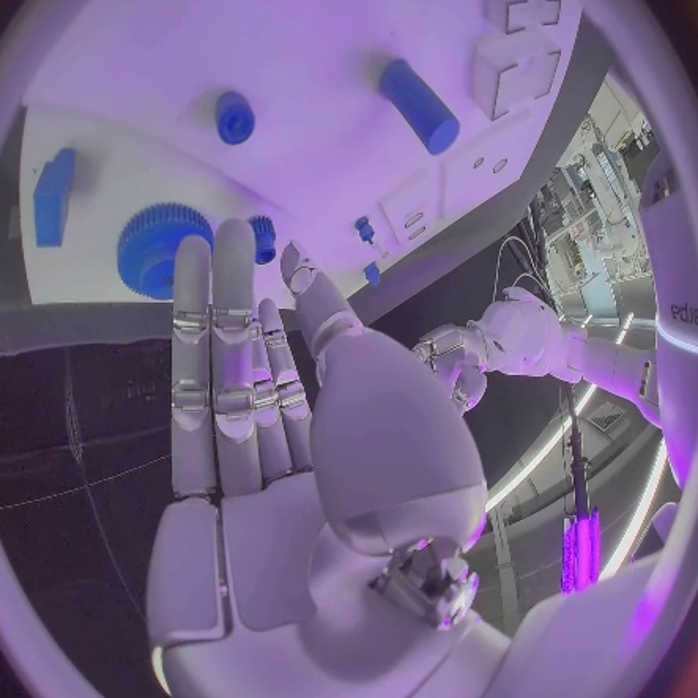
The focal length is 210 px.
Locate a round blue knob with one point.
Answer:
(235, 117)

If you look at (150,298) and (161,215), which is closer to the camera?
(161,215)

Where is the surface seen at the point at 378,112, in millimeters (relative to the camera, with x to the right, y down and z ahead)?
(18, -101, 86)

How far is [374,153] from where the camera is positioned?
0.12m

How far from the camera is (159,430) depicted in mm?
460

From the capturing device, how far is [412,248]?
0.31 metres

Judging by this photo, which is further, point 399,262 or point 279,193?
point 399,262

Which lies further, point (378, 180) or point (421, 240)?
point (421, 240)

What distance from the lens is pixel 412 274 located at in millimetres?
461

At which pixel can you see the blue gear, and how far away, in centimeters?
(161, 246), 7.9 centimeters

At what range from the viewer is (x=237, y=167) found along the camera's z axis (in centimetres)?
7.8

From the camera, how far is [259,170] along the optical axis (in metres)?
0.09

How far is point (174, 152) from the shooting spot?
5.7cm

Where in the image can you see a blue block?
(55,196)

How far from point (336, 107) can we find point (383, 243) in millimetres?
183

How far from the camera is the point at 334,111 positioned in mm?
77

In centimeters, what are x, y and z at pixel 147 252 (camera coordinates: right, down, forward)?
(-10.5, -4.1, 7.5)

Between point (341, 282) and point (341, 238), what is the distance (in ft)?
0.34

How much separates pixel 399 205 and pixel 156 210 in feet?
0.62

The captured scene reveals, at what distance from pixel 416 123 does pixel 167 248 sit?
0.422 feet
